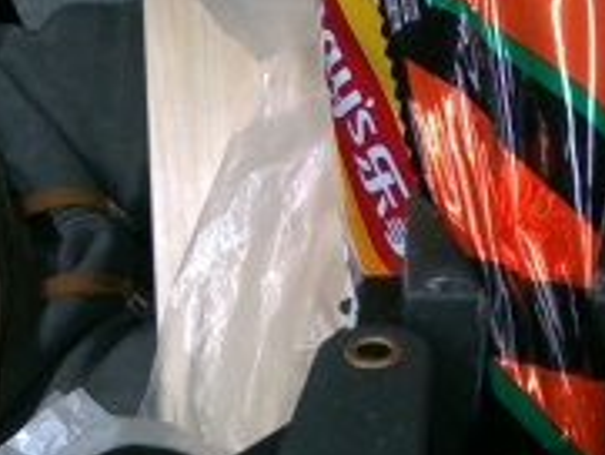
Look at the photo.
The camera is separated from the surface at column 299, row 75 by 327 mm.
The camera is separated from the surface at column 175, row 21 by 348 mm.
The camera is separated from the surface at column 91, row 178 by 420 mm.
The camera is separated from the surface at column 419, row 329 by 78 mm.
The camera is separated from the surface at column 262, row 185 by 309 mm.
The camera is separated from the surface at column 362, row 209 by 137 mm.
